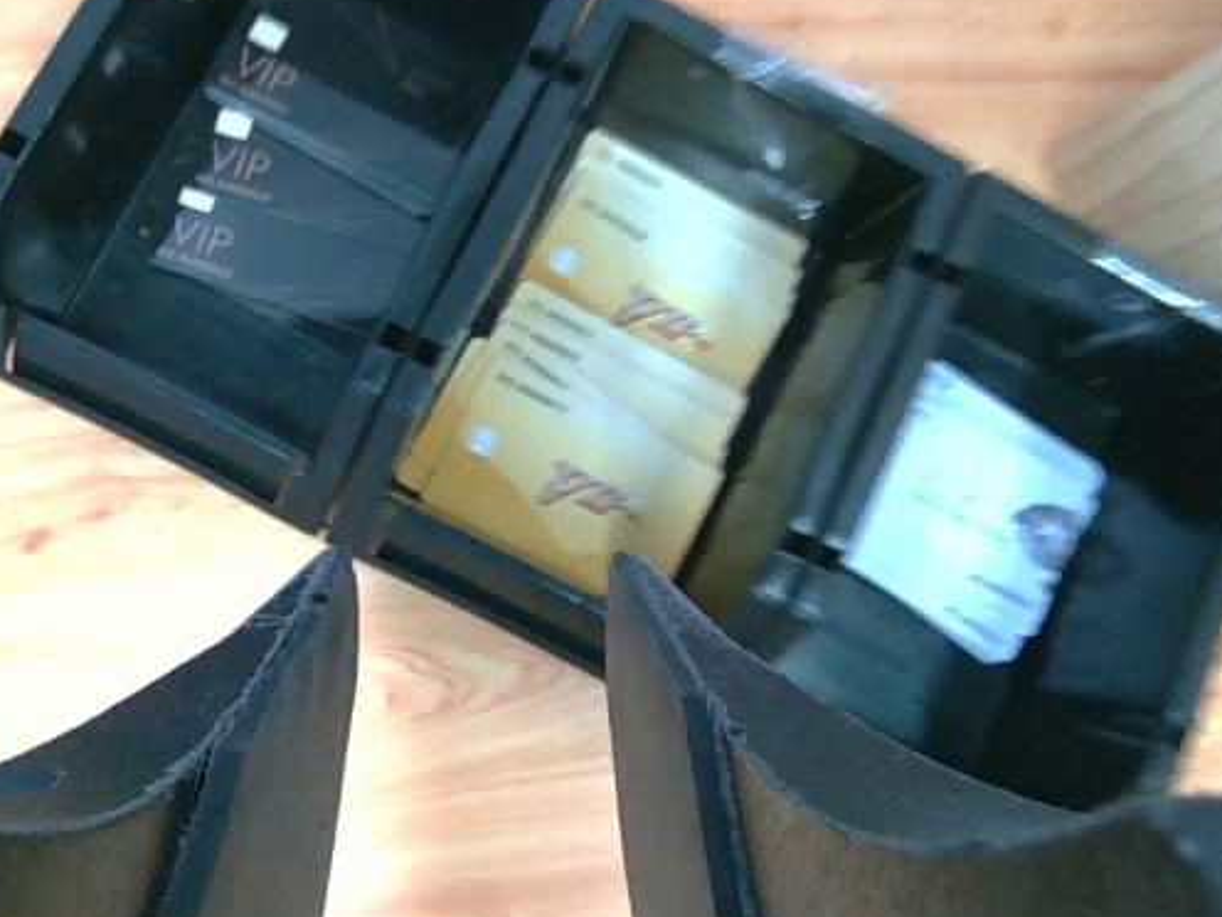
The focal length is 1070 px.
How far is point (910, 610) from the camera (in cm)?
36.3
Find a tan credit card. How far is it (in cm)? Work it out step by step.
Location: (560, 479)
Edges: (456, 424), (688, 543)
Size in the image = sqrt((688 - 456)^2 + (543 - 424)^2) = 261 px
Physical size: about 8.6 cm
Distance from the camera = focal length * physical size / size in the image = 1070 * 8.6 / 261 = 35.3 cm
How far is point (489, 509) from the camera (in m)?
0.35
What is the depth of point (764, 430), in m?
0.35
